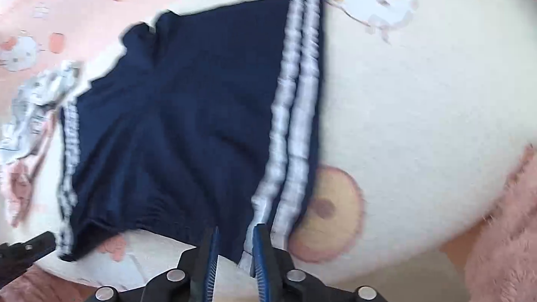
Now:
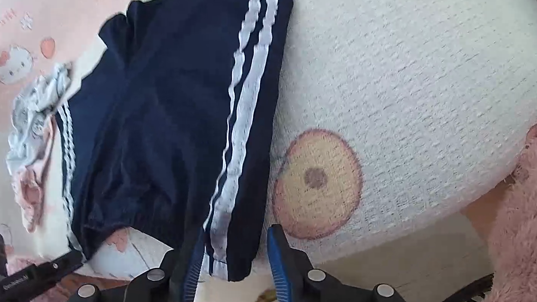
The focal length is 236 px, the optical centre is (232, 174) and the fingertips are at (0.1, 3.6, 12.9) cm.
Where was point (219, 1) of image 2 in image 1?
[257, 26]
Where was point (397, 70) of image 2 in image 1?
[403, 122]
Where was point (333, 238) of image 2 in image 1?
[334, 262]
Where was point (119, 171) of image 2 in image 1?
[133, 173]
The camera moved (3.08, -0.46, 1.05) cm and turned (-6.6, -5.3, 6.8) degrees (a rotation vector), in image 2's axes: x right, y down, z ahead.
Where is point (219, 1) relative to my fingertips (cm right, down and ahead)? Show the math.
In image 1: (257, 26)
Lens distortion: too large to triangulate
Depth ≈ 18.6 cm
Right of the camera ≈ -1.3 cm
Down from the camera ≈ -17.1 cm
From the fingertips = (right, down, depth) − fingertips = (-1.3, -17.1, 18.6) − (0.1, 3.6, 12.9) = (-1.4, -20.7, 5.7) cm
Between the fingers? no
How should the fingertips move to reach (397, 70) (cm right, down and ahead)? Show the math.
In image 1: (403, 122)
Lens distortion: too large to triangulate
Depth ≈ 12.0 cm
Right of the camera ≈ 11.3 cm
Down from the camera ≈ -7.2 cm
From the fingertips = (right, down, depth) − fingertips = (11.3, -7.2, 12.0) − (0.1, 3.6, 12.9) = (11.2, -10.8, -0.9) cm
Between the fingers? no
